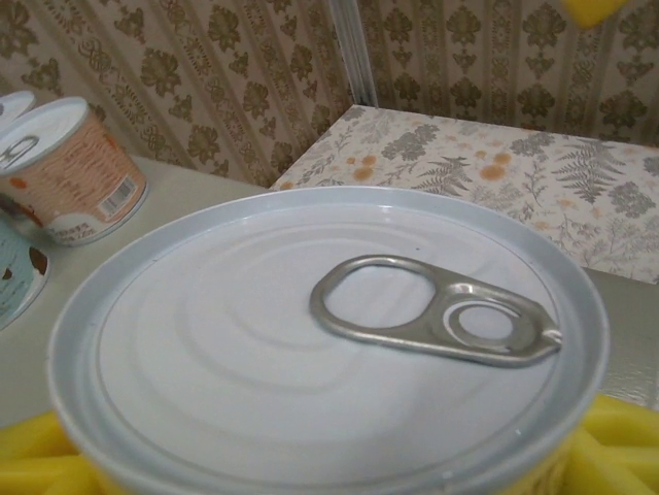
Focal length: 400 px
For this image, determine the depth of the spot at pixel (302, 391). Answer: about 3.5 inches
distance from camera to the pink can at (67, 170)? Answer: about 9.0 inches
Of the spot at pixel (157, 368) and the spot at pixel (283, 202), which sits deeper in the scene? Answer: the spot at pixel (283, 202)
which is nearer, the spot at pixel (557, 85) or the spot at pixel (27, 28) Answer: the spot at pixel (27, 28)
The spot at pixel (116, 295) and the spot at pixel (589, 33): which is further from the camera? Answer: the spot at pixel (589, 33)
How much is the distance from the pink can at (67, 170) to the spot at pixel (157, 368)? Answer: about 7.6 inches
